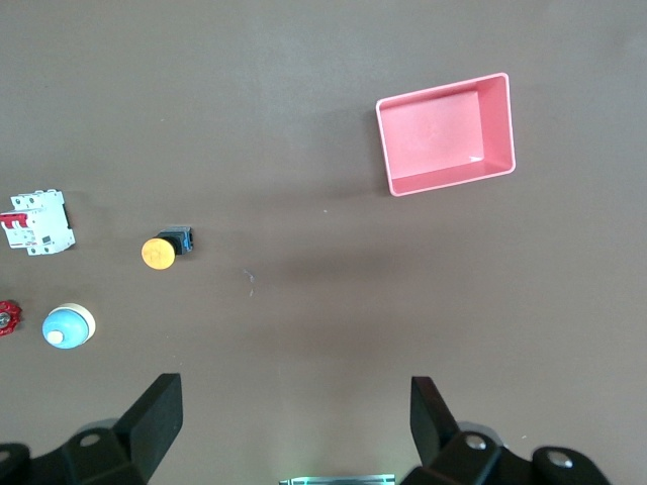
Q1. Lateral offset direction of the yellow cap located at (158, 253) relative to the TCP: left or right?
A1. left

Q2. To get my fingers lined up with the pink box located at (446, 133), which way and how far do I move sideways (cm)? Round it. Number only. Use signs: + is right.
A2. 17

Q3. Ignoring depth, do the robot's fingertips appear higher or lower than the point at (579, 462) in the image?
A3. higher

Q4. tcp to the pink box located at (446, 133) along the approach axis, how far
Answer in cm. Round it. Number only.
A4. 36

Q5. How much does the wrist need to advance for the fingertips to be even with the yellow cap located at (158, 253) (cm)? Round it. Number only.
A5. 31

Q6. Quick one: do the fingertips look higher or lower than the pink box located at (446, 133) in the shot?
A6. lower

